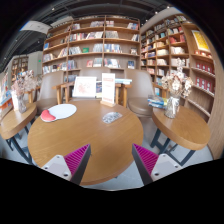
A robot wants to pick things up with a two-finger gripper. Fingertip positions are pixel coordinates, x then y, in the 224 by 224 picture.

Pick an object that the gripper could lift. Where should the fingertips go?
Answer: [[101, 117], [113, 123]]

